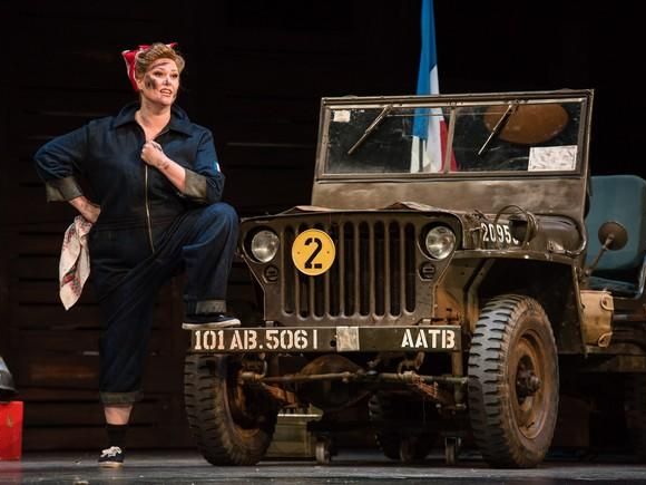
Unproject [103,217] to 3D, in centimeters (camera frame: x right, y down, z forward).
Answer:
(-91, -10, 1461)

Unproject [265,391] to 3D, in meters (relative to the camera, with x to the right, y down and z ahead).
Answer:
(-0.25, 0.64, 15.20)

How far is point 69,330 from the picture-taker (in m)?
24.1

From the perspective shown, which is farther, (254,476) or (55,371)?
(55,371)

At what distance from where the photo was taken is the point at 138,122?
14.8m

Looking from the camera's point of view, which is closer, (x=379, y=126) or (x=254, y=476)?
(x=254, y=476)

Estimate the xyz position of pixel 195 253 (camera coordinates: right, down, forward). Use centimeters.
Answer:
(-52, 5, 1429)

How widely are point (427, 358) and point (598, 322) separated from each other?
957 millimetres

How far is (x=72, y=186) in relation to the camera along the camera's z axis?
14662mm

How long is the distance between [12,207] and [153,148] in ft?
31.6

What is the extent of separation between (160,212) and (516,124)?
318 centimetres

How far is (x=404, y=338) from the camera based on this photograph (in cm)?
1420

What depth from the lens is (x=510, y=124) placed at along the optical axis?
677 inches

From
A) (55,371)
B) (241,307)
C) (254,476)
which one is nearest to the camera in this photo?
(254,476)

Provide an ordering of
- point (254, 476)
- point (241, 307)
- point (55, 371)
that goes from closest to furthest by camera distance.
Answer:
point (254, 476), point (241, 307), point (55, 371)

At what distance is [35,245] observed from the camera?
23.9 m

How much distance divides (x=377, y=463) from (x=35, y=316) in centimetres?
714

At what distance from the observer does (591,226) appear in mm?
19552

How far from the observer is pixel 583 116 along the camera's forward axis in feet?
56.2

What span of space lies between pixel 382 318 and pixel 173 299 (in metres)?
9.69

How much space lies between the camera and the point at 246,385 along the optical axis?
50.0 ft

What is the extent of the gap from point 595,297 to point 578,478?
10.8 ft
